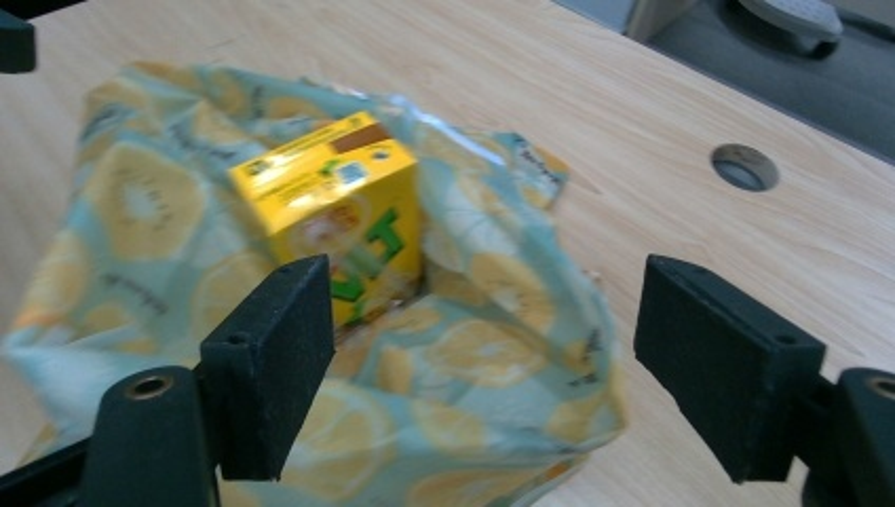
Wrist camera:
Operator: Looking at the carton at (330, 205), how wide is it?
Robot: Roughly 6.3 cm.
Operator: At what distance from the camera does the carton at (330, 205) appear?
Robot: It's 17.2 cm away.
